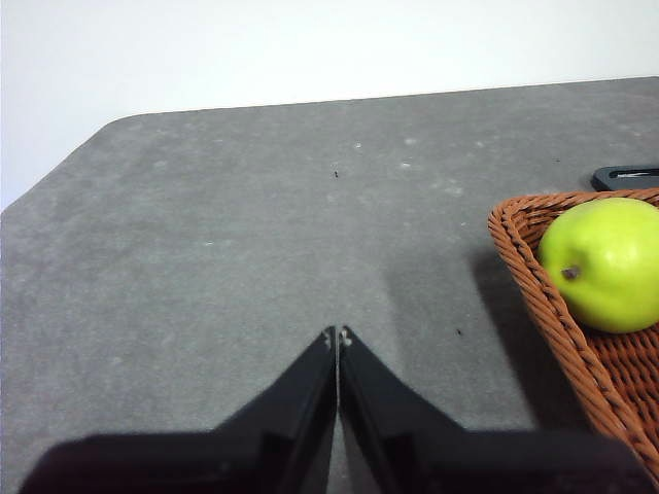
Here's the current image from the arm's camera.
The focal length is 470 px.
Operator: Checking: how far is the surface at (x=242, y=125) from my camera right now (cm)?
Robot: It's roughly 67.2cm from the lens.
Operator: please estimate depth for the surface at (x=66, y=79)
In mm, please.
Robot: That's 708mm.
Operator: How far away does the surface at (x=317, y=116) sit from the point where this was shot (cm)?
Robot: Roughly 68.2cm.
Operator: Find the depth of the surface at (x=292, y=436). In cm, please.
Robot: Roughly 7.5cm from the viewpoint.
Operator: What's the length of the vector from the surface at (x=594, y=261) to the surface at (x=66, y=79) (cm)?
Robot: The distance is about 76.2cm.
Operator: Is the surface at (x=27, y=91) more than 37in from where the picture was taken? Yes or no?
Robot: no
